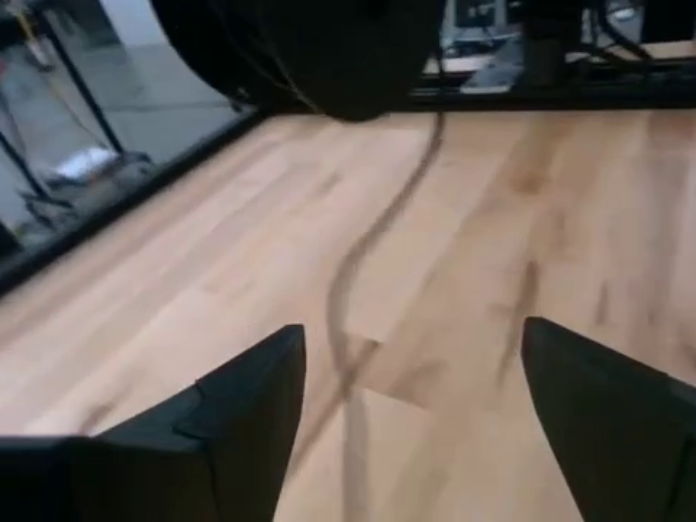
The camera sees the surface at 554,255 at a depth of 29cm.
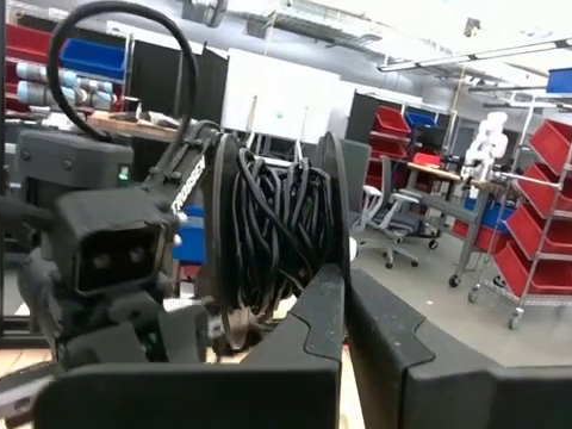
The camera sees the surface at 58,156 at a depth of 24cm.
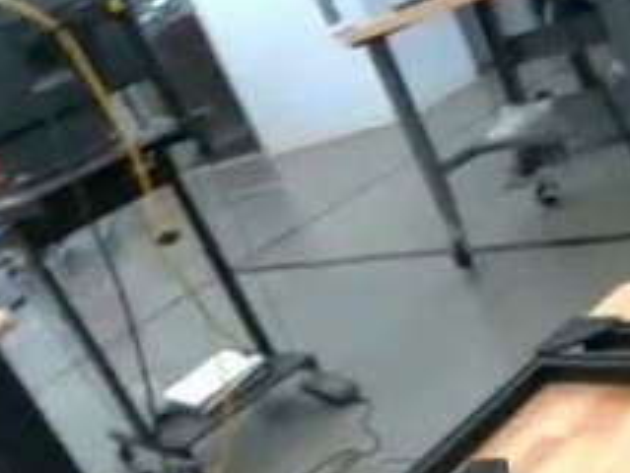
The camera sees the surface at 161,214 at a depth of 315cm.
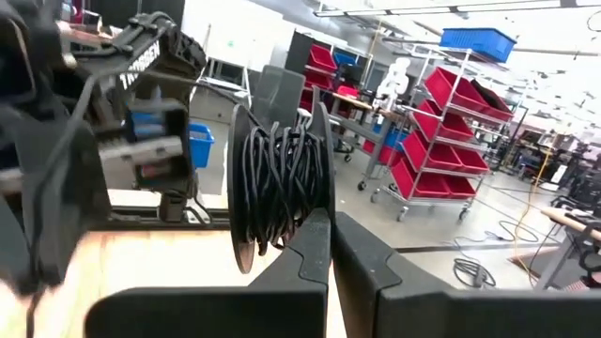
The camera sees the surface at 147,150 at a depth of 20cm.
